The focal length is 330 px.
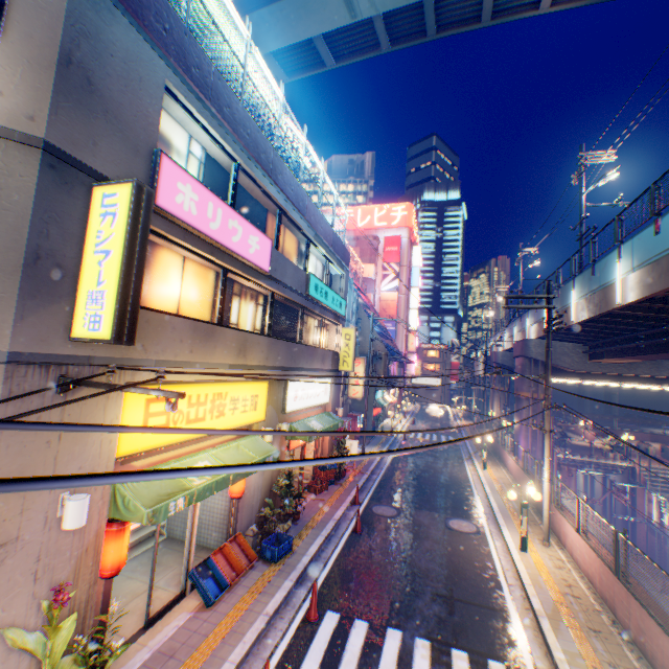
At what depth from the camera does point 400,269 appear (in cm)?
5266

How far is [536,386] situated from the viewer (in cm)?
2573

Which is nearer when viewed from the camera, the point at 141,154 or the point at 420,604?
the point at 141,154

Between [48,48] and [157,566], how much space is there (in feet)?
38.1

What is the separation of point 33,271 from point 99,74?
3.42 meters

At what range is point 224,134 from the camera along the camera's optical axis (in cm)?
845

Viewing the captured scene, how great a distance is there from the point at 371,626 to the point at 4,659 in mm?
6945

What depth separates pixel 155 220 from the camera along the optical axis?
656 cm

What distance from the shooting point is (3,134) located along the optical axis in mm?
4508

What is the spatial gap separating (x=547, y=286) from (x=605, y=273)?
4208 mm

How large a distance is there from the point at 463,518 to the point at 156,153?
16.8 metres

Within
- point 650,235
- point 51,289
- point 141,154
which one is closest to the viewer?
point 51,289

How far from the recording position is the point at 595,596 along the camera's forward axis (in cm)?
952

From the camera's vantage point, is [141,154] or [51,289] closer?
[51,289]

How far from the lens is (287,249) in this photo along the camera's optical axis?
13609 millimetres

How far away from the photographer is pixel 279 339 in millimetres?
12141

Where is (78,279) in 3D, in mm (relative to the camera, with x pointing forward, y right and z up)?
(5230, -3996, 858)

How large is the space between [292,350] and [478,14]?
793 inches

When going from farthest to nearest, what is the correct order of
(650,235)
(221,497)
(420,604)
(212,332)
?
(650,235)
(221,497)
(420,604)
(212,332)

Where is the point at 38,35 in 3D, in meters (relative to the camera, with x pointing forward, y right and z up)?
(4.73, -4.19, 4.24)

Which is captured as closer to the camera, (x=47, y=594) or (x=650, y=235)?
(x=47, y=594)

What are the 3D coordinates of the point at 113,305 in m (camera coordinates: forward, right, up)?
(4.96, -3.28, 0.43)

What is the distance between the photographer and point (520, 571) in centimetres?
1052
